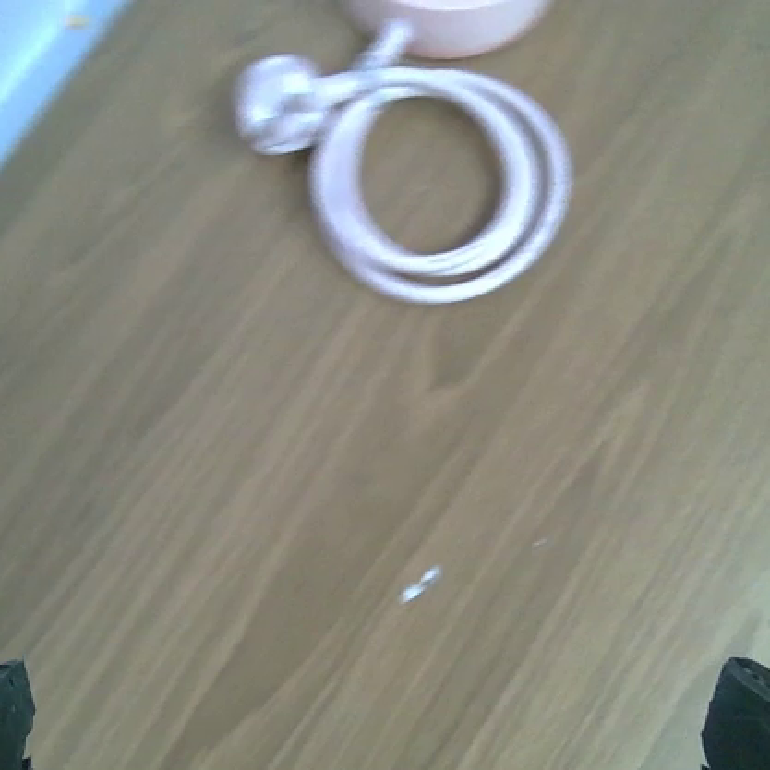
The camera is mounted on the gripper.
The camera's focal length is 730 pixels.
Prompt: What distance is the white cube socket near <455, 28> from the robot's fingertips? Roughly is fine. Say it as you would aloud.
Response: Thirty-one centimetres

